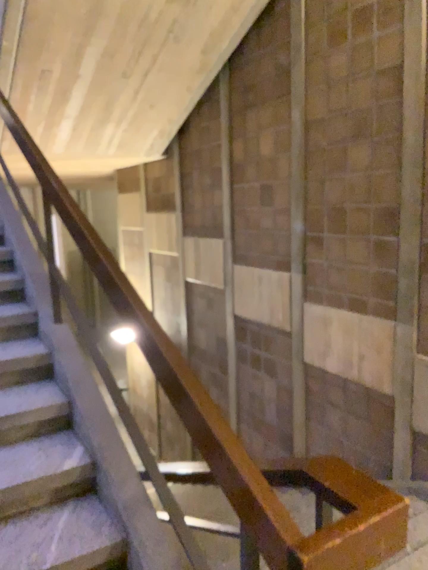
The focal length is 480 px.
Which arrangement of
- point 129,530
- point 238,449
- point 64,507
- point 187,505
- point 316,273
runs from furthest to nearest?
point 316,273 → point 187,505 → point 64,507 → point 129,530 → point 238,449

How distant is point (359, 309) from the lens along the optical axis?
402 centimetres

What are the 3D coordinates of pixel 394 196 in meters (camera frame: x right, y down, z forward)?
(1.35, -0.62, 3.58)

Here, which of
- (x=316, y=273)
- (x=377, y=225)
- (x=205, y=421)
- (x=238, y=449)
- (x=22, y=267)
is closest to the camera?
(x=238, y=449)

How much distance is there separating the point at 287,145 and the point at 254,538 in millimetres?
3954

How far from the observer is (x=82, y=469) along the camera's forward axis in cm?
199

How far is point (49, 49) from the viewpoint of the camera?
4.26 metres

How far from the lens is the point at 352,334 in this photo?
4102 mm

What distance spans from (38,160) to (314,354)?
3.07 m

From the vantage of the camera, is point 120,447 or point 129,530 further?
point 120,447

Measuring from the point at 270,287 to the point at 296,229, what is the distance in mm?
720

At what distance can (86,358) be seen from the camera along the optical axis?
223cm

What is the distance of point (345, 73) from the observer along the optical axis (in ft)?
12.7

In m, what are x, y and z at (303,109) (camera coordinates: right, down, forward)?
(0.80, -1.52, 4.31)

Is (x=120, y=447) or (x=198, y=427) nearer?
(x=198, y=427)

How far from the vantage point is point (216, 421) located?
1206mm

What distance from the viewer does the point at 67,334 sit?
247 cm

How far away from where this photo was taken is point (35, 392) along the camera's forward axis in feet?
7.59

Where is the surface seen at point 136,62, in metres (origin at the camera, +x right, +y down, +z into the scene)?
(-0.75, -2.11, 4.70)

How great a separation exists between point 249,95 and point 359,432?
135 inches

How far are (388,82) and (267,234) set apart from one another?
6.12 feet

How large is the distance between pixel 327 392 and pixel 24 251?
9.54 ft

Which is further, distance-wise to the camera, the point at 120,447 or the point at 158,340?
the point at 120,447
